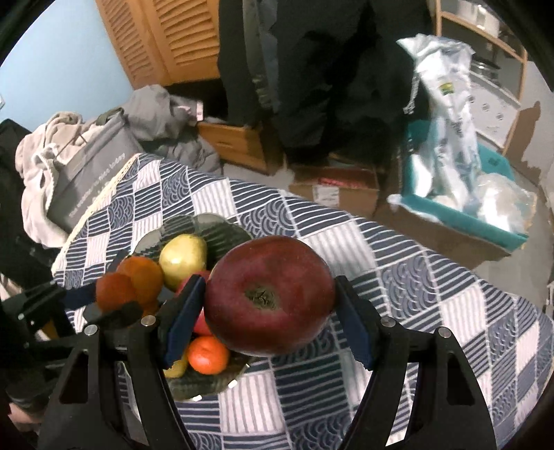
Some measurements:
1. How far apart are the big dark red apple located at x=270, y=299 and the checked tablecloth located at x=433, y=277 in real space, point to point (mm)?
237 millimeters.
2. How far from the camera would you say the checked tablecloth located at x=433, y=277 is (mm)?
200 millimeters.
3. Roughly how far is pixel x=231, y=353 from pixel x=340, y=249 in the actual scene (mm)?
173 millimeters.
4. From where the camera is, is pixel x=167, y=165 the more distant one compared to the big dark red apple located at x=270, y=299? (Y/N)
Y.
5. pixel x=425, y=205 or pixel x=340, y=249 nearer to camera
Pixel x=340, y=249.
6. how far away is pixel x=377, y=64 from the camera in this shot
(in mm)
294 millimeters.
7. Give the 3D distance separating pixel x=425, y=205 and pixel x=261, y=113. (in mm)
428 millimeters.
